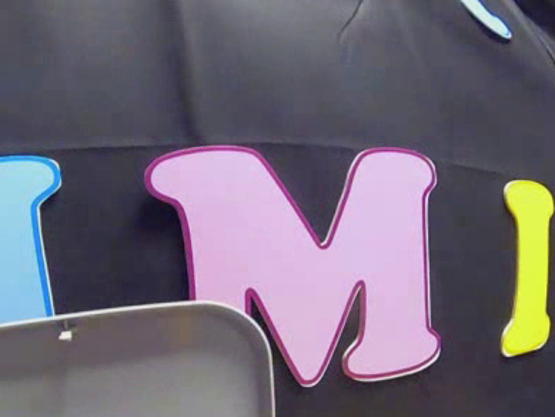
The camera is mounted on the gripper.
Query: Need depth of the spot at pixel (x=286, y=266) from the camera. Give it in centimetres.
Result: 48.5 centimetres
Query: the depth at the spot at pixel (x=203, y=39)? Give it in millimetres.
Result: 491 millimetres
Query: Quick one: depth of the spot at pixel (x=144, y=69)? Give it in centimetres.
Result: 45.8 centimetres
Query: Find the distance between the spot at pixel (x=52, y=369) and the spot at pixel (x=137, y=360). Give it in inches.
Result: 1.7 inches
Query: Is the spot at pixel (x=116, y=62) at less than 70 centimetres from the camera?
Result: yes
